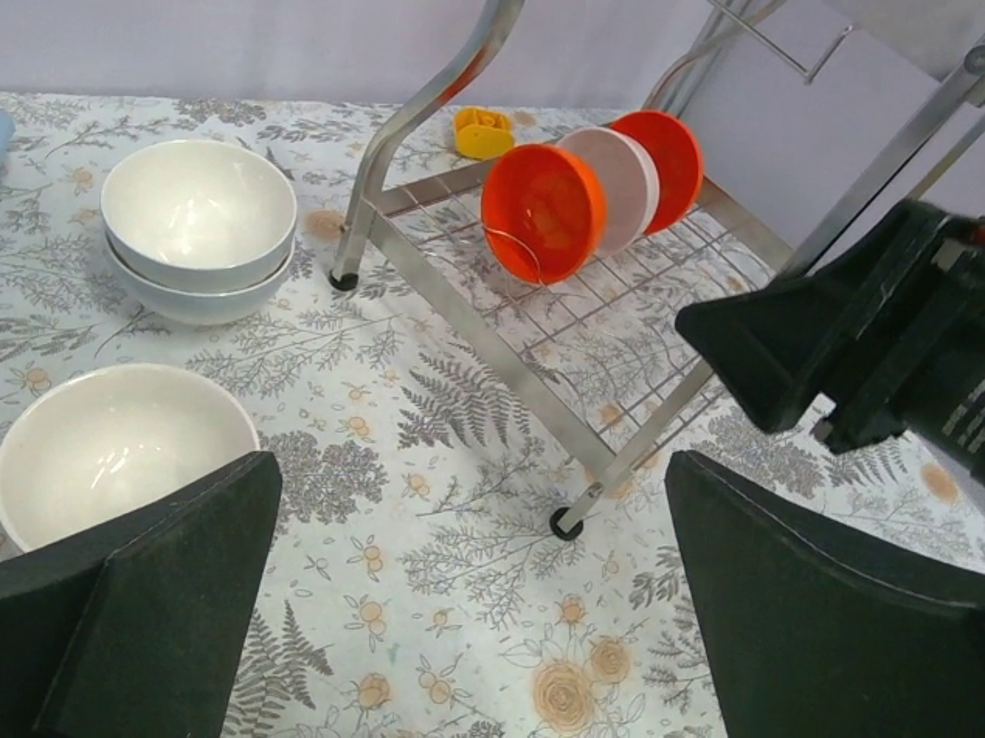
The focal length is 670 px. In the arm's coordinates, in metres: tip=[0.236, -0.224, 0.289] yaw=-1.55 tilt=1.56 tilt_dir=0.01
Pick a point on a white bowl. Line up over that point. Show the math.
White bowl: at (138, 427)
Where the gripper would land: (312, 719)
Error right in the picture ≈ -0.120 m
Error up in the picture ≈ 0.123 m
Picture right, in the arm's axes = (cos(yaw), sin(yaw)) = (cos(-1.55), sin(-1.55)) = (0.021, -1.000)
Picture up, in the arm's axes = (-sin(yaw), cos(yaw)) = (1.000, 0.021)
Move = error right · picture right + error up · picture up = -0.120 · (0.021, -1.000) + 0.123 · (1.000, 0.021) = (0.120, 0.123) m
New position = tip + move = (0.236, -0.224) + (0.120, 0.123) = (0.356, -0.101) m
Distance to move = √(0.120² + 0.123²) = 0.172 m
Already lined up (within 0.02 m)? 0.172 ≥ 0.02, so no
